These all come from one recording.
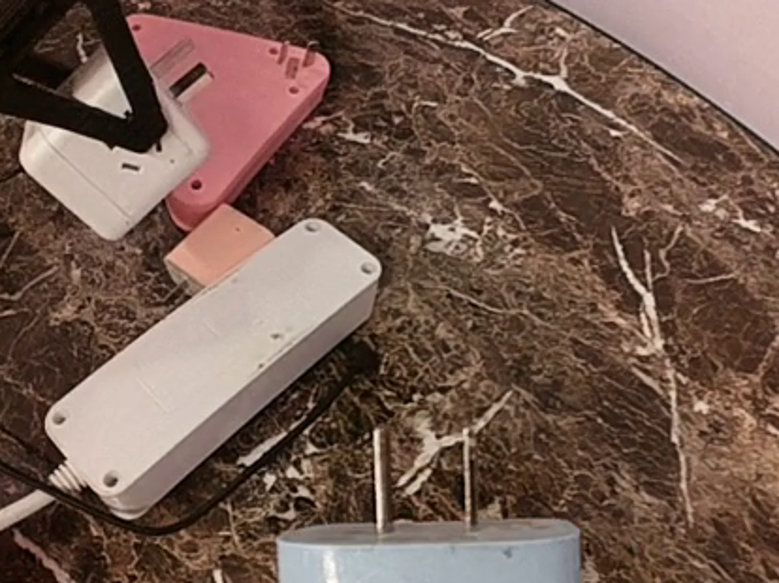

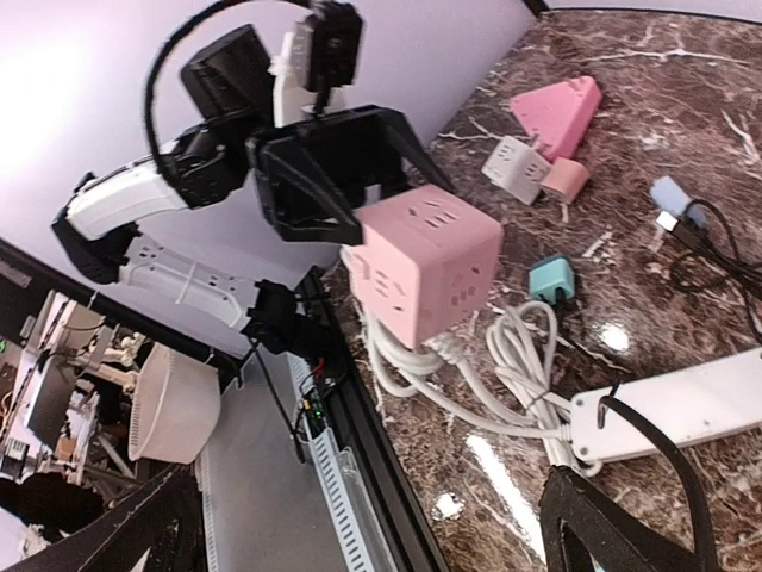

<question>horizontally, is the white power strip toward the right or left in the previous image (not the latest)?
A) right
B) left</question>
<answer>B)</answer>
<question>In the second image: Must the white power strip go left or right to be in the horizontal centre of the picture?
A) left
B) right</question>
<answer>A)</answer>
